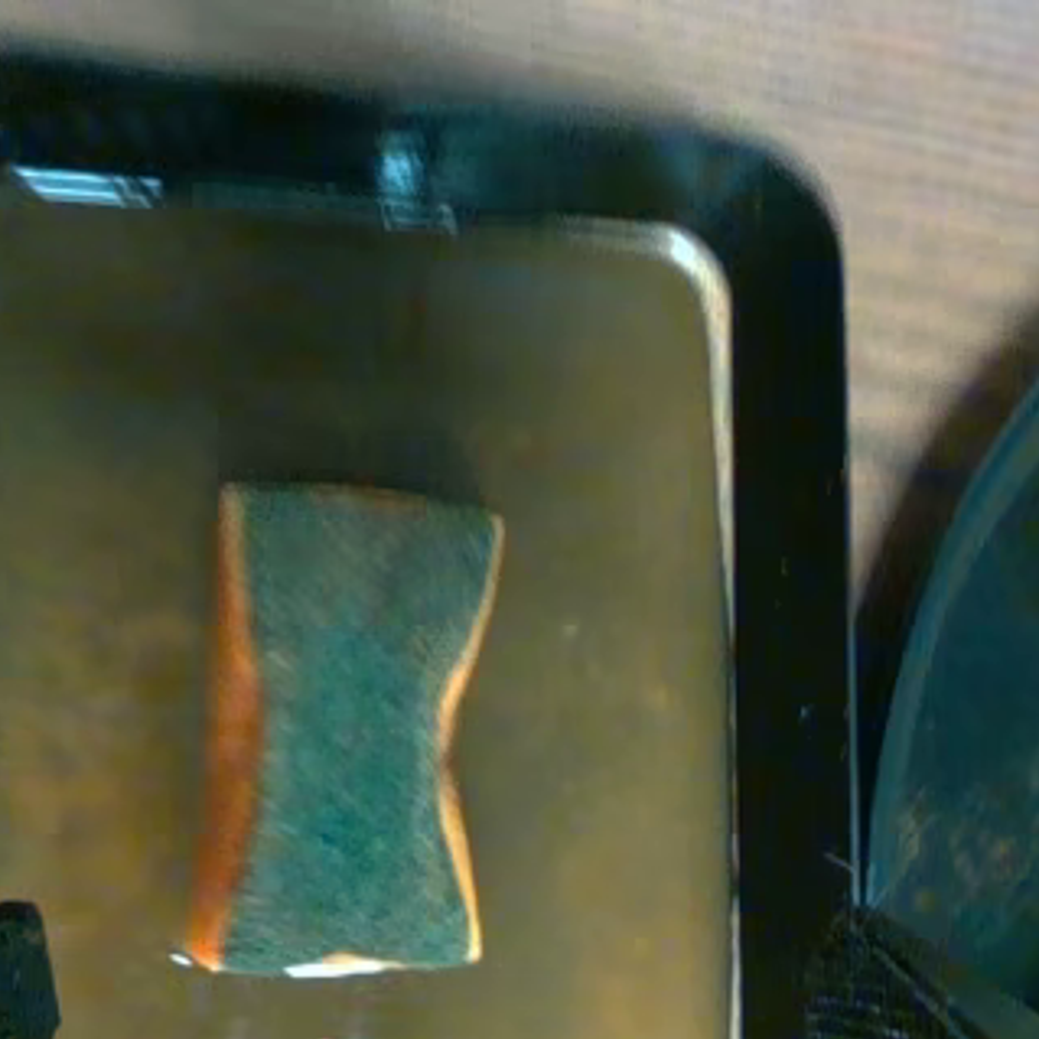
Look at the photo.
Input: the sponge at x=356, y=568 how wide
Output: 4.6 cm.
